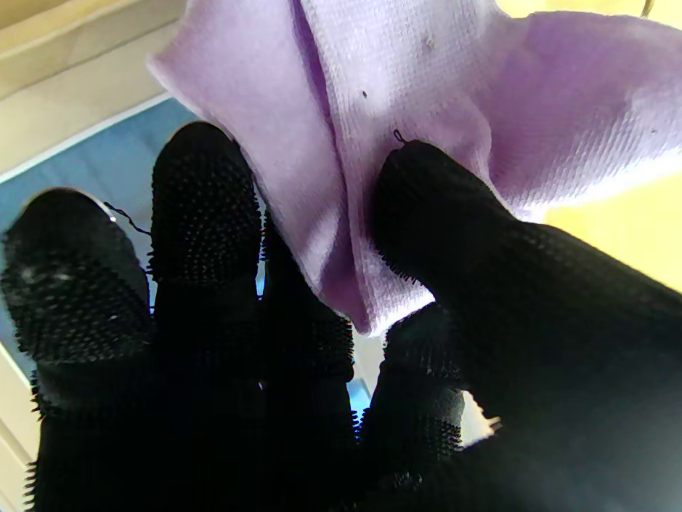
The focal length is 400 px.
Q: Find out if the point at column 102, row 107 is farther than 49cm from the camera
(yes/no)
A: no
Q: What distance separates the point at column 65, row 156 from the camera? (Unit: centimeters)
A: 22.8cm
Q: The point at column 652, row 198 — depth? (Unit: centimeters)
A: 29.0cm
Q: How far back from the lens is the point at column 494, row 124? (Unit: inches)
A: 4.8in
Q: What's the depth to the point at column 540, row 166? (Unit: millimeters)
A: 117mm
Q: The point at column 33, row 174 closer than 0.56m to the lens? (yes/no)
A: yes
